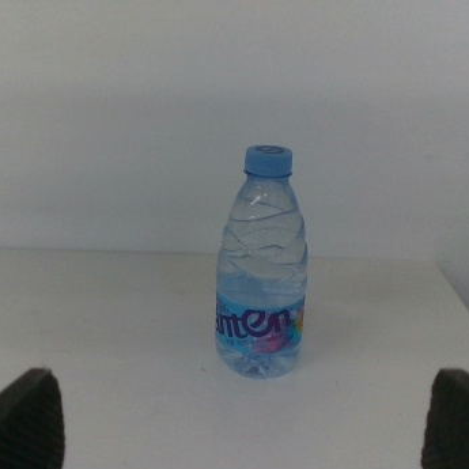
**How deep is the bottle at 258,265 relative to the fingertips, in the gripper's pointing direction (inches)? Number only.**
11.8

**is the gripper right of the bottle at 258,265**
No

